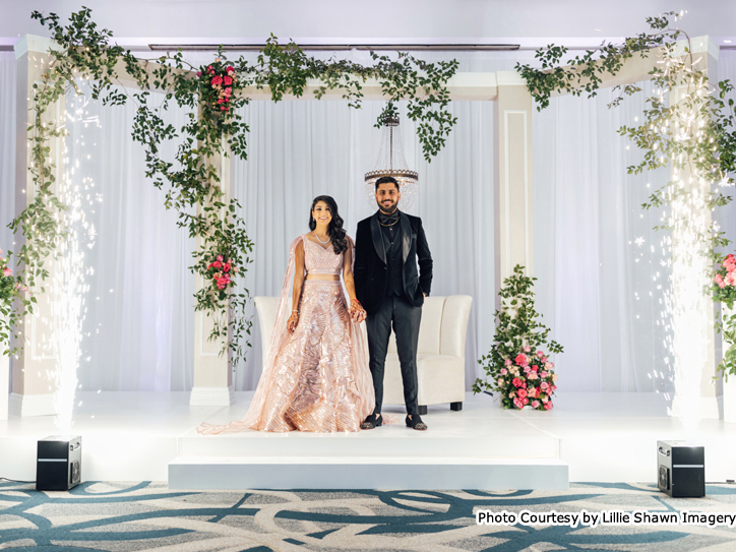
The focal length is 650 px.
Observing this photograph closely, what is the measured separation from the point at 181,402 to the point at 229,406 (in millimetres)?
590

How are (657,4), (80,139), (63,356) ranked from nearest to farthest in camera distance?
(63,356), (657,4), (80,139)

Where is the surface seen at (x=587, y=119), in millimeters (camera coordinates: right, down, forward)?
(2441, -1745, 7248)

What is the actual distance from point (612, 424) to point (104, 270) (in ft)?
17.7

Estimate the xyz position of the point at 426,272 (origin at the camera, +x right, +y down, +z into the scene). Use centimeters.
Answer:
(37, -2, 412)

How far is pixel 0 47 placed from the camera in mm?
6655

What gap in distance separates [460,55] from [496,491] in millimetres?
4938

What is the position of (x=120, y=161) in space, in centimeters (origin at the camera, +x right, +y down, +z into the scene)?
(-273, -127, 713)

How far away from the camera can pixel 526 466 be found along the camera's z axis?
3513mm

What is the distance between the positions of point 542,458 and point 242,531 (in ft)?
5.88

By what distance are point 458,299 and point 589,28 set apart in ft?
9.56

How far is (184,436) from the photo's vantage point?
3.79 m

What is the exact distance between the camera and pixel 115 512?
3.04 m

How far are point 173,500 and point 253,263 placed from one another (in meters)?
3.99

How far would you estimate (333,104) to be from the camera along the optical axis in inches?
284

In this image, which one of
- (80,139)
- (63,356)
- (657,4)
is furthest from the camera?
(80,139)

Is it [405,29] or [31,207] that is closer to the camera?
[31,207]

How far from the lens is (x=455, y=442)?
3.76m

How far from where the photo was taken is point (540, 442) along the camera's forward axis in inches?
149

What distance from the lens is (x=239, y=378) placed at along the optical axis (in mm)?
6895

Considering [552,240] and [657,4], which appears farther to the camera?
[552,240]

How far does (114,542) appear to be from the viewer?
2.63m
